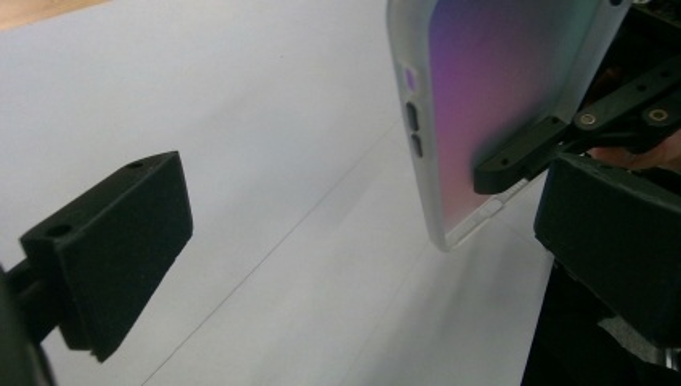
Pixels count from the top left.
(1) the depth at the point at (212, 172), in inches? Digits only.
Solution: 10.9
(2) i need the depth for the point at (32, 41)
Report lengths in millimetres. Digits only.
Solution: 300
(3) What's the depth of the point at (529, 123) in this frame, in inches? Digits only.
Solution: 5.9
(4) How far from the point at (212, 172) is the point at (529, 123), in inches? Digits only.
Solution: 8.8
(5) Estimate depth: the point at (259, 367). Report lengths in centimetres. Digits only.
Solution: 21.3
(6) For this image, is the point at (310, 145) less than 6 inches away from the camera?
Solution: no
